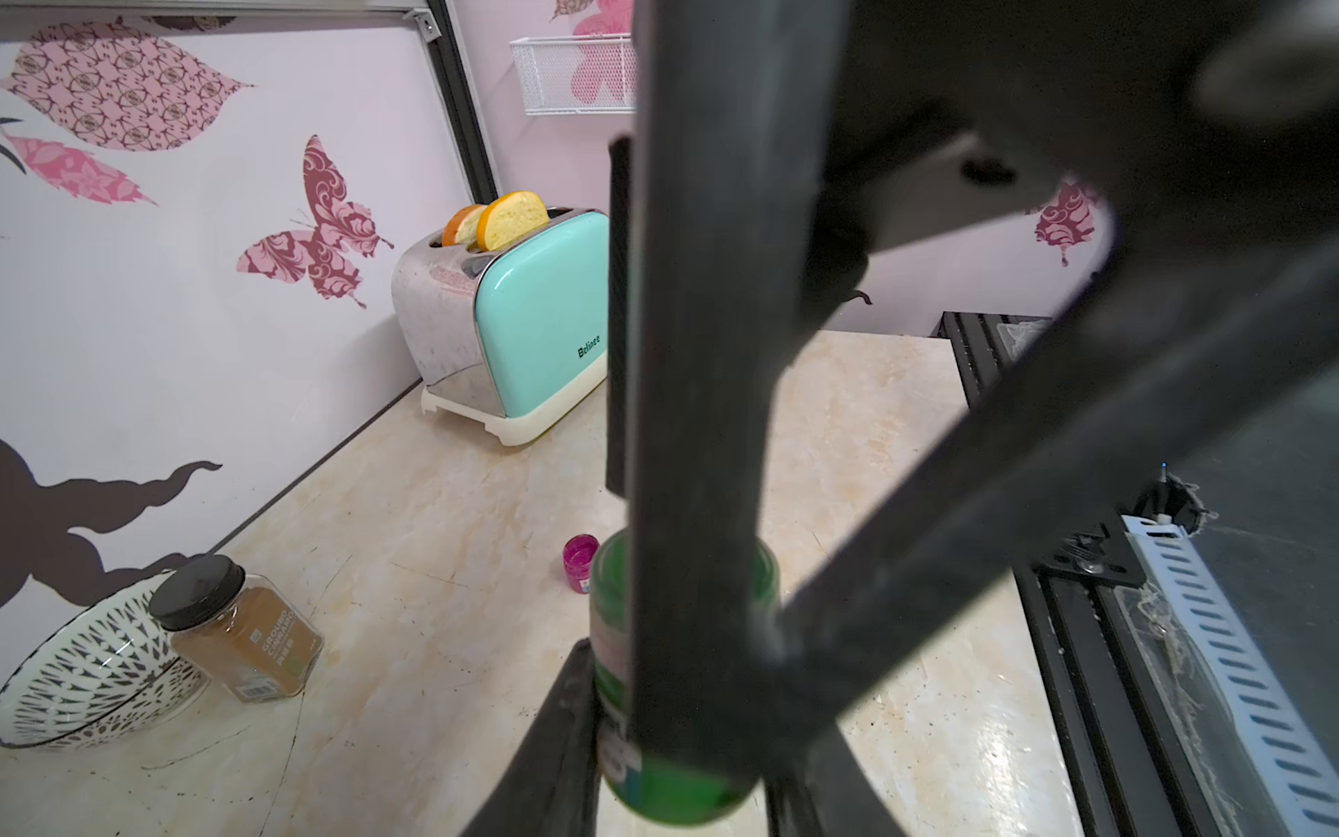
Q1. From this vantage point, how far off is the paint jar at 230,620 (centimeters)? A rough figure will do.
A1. Somewhere near 30 cm.

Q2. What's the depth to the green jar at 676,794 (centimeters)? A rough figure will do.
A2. Estimated at 7 cm.

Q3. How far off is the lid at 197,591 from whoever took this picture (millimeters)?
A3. It's 291 mm away.

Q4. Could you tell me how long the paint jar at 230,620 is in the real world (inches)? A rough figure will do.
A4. Around 4 in, longest side.

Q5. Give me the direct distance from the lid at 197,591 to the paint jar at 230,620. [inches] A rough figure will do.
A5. Looks like 1 in.

